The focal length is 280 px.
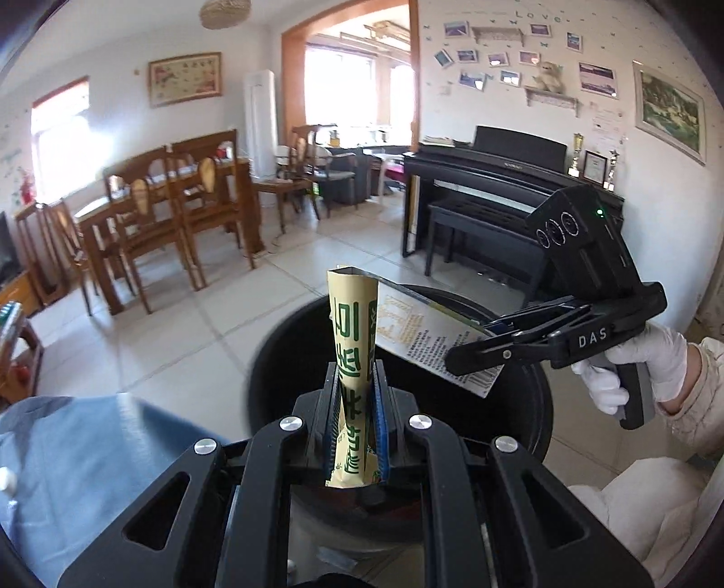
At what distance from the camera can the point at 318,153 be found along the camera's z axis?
2.507 meters

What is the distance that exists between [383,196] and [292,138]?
147.2cm

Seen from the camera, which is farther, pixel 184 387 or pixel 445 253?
pixel 445 253

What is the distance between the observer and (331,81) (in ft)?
10.610

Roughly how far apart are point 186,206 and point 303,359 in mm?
1734

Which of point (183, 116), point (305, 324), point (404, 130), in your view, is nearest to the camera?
point (305, 324)

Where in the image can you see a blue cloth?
(82, 452)

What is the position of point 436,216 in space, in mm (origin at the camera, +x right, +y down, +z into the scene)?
(469, -500, 1532)

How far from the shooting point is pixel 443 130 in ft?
5.671

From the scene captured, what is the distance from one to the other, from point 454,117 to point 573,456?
7.011ft

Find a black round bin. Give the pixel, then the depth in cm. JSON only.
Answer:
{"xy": [281, 362], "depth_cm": 25.0}

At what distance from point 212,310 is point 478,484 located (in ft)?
5.657

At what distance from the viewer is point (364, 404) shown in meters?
0.111

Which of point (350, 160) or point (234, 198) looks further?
point (350, 160)

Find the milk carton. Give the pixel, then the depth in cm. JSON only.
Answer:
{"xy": [421, 335], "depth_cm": 18.0}

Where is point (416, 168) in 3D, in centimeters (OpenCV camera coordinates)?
(39.0, -87.2, 163.6)

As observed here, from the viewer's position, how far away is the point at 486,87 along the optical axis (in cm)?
133.2

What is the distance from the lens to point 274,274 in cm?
187.4

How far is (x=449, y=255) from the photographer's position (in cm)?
193.6

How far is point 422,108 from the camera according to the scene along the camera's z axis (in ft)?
5.848
